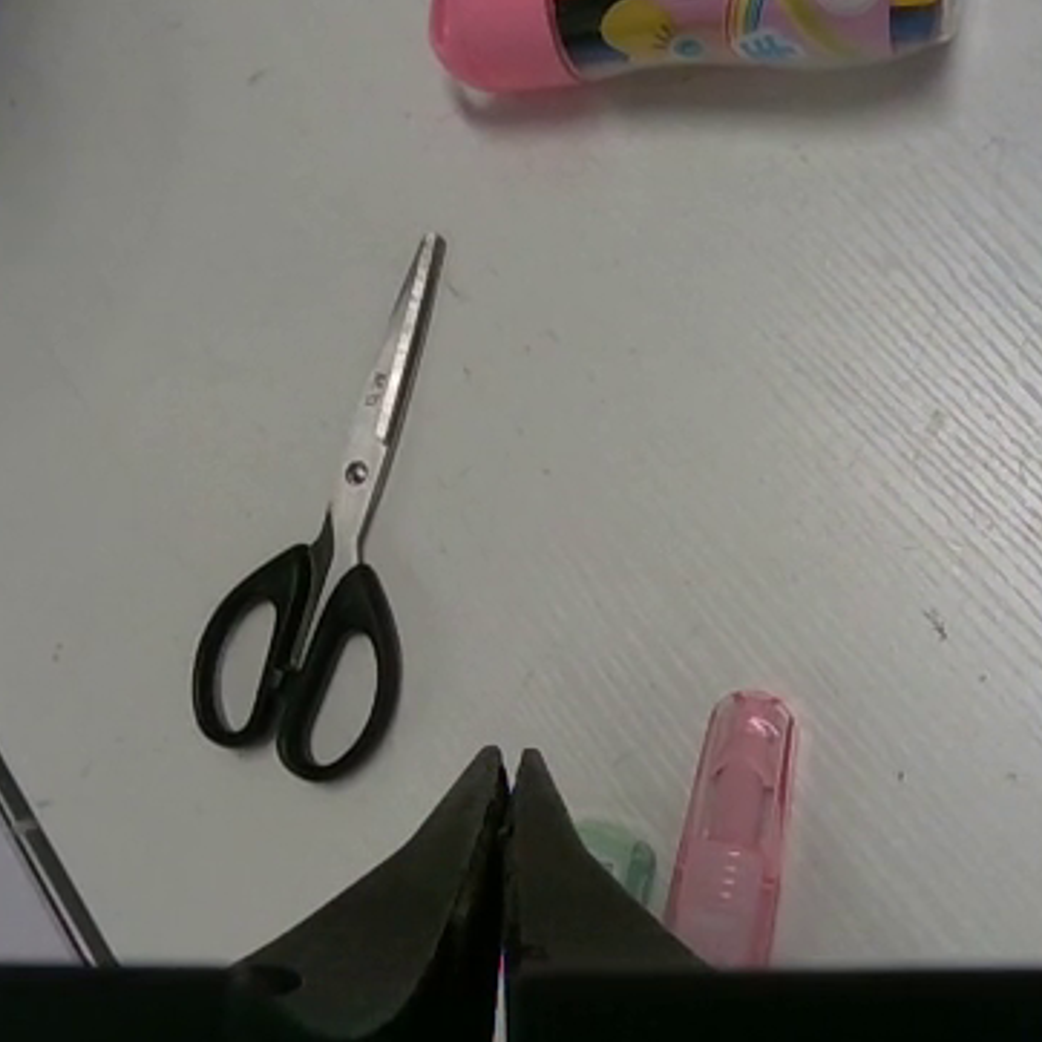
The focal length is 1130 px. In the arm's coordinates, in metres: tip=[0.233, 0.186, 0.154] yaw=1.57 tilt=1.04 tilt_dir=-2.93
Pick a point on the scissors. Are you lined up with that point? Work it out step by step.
Scissors: pixel (320, 577)
Going straight down, the gripper lands at: (716, 777)
Offset right in the picture ≈ -0.115 m
Offset up in the picture ≈ 0.055 m
Picture right, in the arm's axes = (cos(yaw), sin(yaw)) = (cos(1.57), sin(1.57)) = (0.001, 1.000)
Picture up, in the arm's axes = (-sin(yaw), cos(yaw)) = (-1.000, 0.001)
Move = offset right × picture right + offset up × picture up = -0.115 × (0.001, 1.000) + 0.055 × (-1.000, 0.001) = (-0.055, -0.115) m
New position = tip + move = (0.233, 0.186) + (-0.055, -0.115) = (0.178, 0.071) m
Length of the move = √((-0.055)² + (-0.115)²) = 0.127 m
Lined up (within 0.02 m)? 0.127 ≥ 0.02, so no
